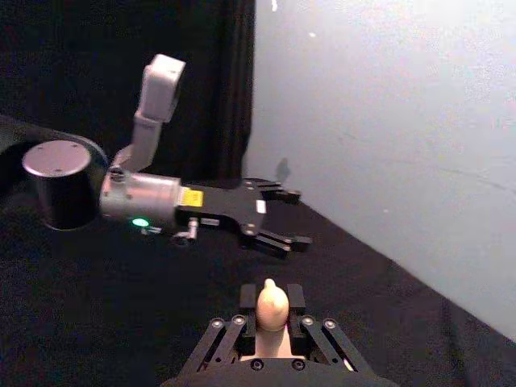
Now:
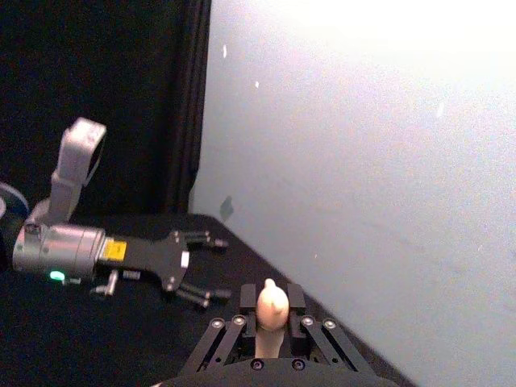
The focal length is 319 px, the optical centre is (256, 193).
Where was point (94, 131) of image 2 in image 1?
[174, 65]
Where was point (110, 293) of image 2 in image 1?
[193, 237]
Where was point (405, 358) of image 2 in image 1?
[497, 313]
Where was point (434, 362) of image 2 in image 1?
out of view
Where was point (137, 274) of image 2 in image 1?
[215, 221]
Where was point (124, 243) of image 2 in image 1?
[200, 192]
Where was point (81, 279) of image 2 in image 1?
[161, 227]
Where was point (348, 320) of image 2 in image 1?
[423, 274]
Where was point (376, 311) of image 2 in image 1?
[459, 264]
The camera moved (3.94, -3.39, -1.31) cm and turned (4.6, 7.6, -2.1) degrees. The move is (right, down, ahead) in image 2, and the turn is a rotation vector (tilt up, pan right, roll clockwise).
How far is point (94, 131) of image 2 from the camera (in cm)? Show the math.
In image 1: (174, 65)
Lens distortion: small
Without the rotation = (174, 65) rotated by (-4.6, -7.6, 2.1) degrees = (135, 85)
Parallax in y = 85 − 131 = -46 px
Pixels from centre = 85 − 193 = -108 px
Depth = (focal length × move down − pixels from centre × move ahead) / parallax = (319 × (-3.39) − (-108) × (-1.31)) / (-46) = (-1081.41 − 141.48) / (-46) = -1222.89 / (-46) = 26.6 cm
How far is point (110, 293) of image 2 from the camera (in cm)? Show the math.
In image 1: (193, 237)
Lens distortion: small
Without the rotation = (193, 237) rotated by (-4.6, -7.6, 2.1) degrees = (144, 262)
Parallax in x = 144 − 110 = 34 px
Pixels from centre = 144 − 256 = -112 px
Depth = (focal length × move right − pixels from centre × move ahead) / parallax = (319 × 3.94 − (-112) × (-1.31)) / 34 = (1256.86 − 146.72) / 34 = 1110.14 / 34 = 32.7 cm
